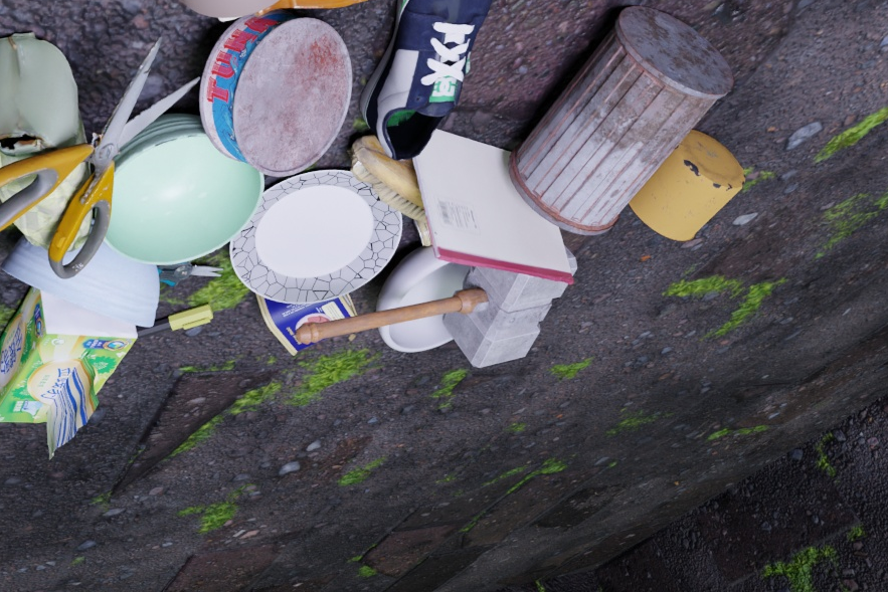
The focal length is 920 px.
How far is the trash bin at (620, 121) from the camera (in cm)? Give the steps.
Opposite edges: (694, 30), (535, 211)
Actual span across the view: about 24.0 cm
Span in pixels = sqrt((694 - 535)^2 + (211 - 30)^2) = 241 px
Depth = focal length * actual span / span in pixels = 920 * 24.0 / 241 = 91.6 cm
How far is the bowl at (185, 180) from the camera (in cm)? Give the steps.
Opposite edges: (113, 188), (264, 188)
Actual span across the view: about 13.4 cm
Span in pixels = 264 - 113 = 151 px
Depth = focal length * actual span / span in pixels = 920 * 13.4 / 151 = 81.6 cm
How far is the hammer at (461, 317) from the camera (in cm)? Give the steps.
Opposite edges: (301, 325), (523, 356)
Actual span across the view: about 24.5 cm
Span in pixels = sqrt((523 - 301)^2 + (356 - 325)^2) = 224 px
Depth = focal length * actual span / span in pixels = 920 * 24.5 / 224 = 100.6 cm
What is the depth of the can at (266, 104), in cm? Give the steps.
Opposite edges: (278, 10), (278, 177)
Actual span across the view: about 13.6 cm
Span in pixels = 177 - 10 = 167 px
Depth = focal length * actual span / span in pixels = 920 * 13.6 / 167 = 74.9 cm
